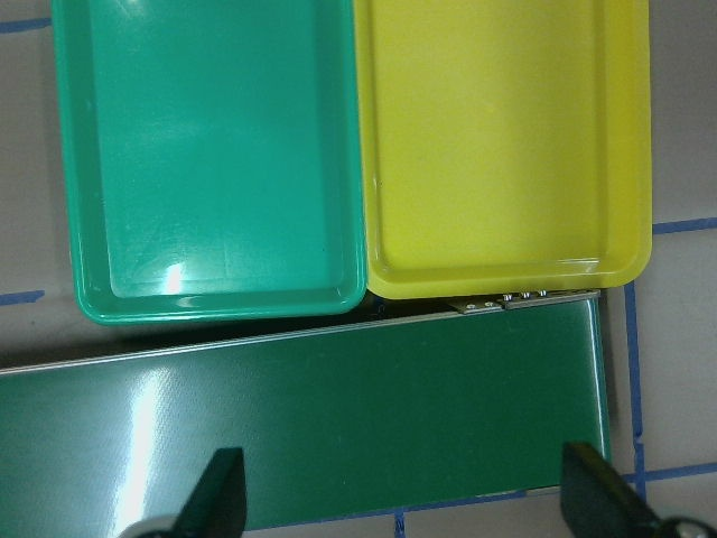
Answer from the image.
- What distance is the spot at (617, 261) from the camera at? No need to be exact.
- around 0.47m
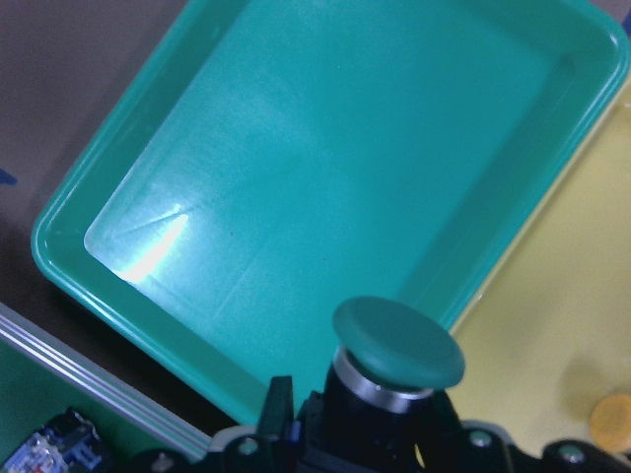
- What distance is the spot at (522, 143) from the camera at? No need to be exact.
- around 0.30m
